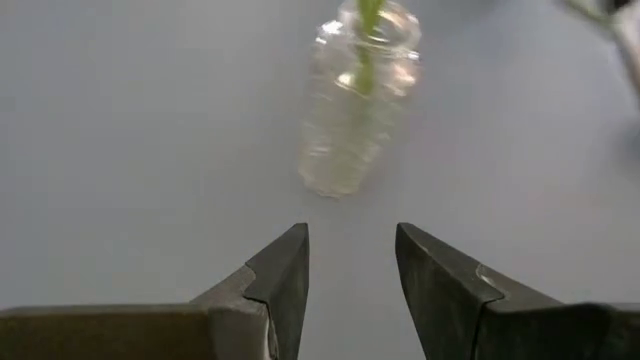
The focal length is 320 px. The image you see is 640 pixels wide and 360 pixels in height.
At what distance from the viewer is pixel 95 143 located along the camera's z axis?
0.24m

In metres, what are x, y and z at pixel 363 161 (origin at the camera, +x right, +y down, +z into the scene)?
(0.026, -0.014, 0.210)

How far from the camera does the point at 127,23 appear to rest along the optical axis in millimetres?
288

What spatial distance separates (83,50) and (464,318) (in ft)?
1.11

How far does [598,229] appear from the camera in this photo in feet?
0.89

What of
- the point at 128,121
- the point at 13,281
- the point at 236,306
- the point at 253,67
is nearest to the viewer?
the point at 236,306

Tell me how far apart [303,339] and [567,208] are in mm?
246

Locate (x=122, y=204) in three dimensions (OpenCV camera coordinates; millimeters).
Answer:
(-139, 15, 222)

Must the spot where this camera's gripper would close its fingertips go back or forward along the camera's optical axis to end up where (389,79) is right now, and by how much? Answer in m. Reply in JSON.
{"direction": "forward", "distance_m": 0.039}

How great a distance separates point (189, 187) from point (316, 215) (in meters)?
0.10

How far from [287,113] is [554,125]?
0.26 m

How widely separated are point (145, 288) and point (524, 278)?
26.8 centimetres

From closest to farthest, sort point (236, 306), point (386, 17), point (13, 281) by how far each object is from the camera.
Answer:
1. point (236, 306)
2. point (386, 17)
3. point (13, 281)

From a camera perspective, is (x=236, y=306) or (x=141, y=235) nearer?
(x=236, y=306)

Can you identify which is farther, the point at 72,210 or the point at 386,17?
the point at 72,210

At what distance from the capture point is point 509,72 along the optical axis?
13.28 inches

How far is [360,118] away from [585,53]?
14.49 inches

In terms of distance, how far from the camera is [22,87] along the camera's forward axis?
0.25m

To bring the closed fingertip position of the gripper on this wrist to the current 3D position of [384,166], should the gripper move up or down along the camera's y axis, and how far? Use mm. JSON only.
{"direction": "up", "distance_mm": 33}

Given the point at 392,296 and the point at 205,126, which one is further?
the point at 205,126

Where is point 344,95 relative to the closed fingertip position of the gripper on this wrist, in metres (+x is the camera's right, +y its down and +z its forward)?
(0.000, -0.062, 0.048)

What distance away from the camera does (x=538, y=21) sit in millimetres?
384

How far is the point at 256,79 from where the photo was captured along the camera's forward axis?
0.932 ft

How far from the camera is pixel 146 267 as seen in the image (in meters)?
0.21

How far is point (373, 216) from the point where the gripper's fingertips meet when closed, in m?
0.14

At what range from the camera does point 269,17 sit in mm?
318

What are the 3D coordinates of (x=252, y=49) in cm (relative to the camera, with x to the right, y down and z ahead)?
(-6.5, -12.3, 29.8)
